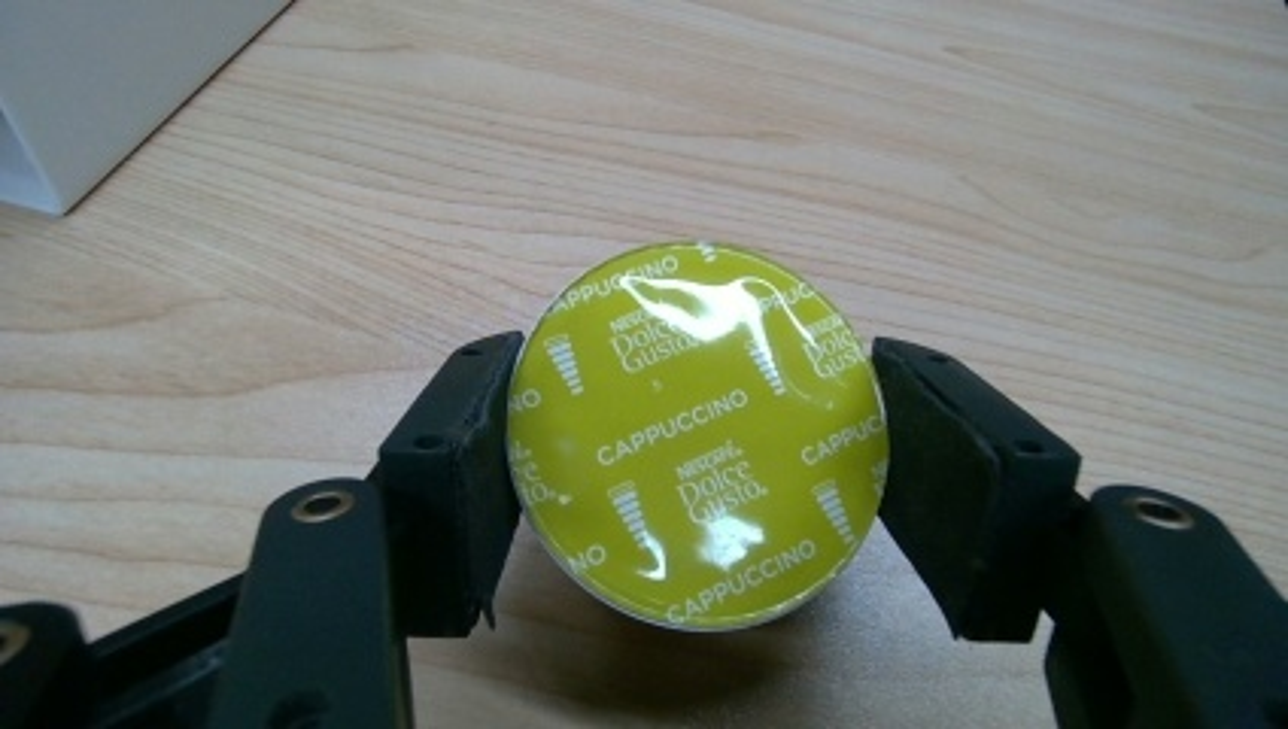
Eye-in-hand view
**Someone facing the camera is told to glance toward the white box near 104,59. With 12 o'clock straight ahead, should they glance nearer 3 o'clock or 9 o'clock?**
3 o'clock

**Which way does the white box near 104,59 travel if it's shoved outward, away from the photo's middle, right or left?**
Left

